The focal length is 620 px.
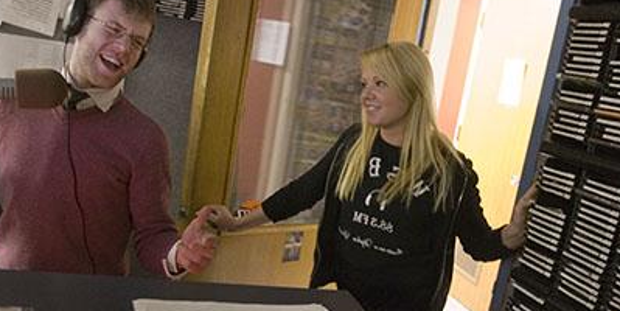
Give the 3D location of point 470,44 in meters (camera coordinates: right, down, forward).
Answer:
(1.09, -0.75, 4.33)

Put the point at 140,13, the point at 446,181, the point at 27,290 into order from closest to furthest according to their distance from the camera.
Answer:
the point at 27,290 < the point at 140,13 < the point at 446,181

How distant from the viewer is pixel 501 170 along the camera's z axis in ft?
12.3

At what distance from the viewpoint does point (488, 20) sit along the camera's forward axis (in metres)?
4.09

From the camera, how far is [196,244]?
1047 mm

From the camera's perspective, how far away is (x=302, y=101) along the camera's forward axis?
2.32m

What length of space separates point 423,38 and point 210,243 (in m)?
1.64

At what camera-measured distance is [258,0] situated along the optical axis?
1.94 meters

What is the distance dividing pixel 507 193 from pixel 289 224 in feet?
6.05

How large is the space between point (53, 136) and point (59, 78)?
30cm

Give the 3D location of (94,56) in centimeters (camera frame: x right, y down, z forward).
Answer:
(-44, -20, 127)

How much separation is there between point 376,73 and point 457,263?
2.78 m

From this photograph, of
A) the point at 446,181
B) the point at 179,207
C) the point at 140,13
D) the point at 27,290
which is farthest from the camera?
the point at 179,207

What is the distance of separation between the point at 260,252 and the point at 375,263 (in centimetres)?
70

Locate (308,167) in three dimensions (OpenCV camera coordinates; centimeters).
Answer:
(-1, 5, 243)

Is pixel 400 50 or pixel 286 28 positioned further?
pixel 286 28

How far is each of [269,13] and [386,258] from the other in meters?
0.98

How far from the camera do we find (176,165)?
89.9 inches

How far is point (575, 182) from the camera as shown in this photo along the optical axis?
97 centimetres

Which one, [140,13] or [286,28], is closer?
[140,13]

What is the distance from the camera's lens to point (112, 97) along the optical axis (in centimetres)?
133

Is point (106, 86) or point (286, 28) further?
point (286, 28)

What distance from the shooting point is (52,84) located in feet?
3.26
